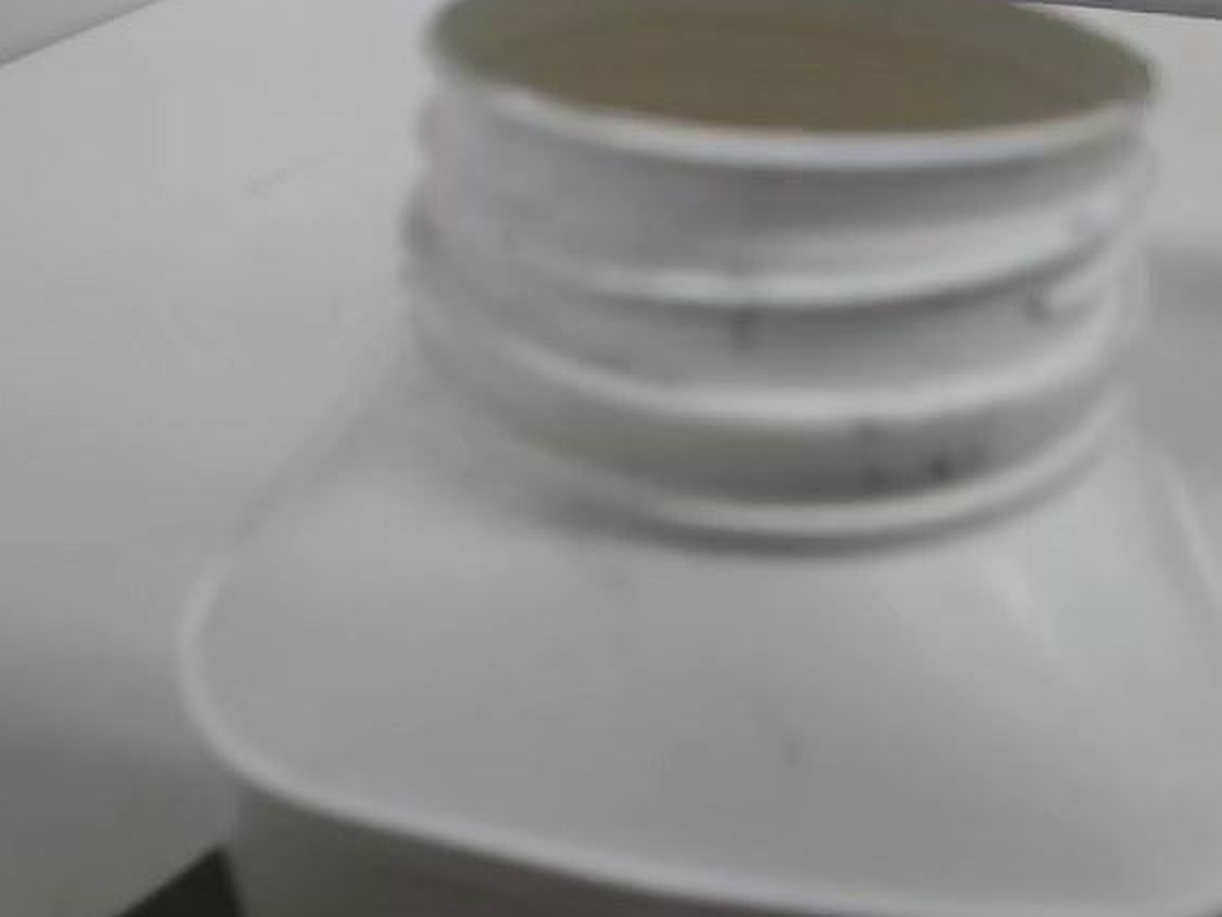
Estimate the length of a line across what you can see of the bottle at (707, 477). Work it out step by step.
Actual size: about 18.5 cm
Opposite edges: (287, 477), (1169, 477)
Apparent size = 1169 - 287 = 882 px
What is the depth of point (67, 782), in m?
0.157
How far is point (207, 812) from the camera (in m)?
0.154
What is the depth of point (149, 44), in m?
0.443
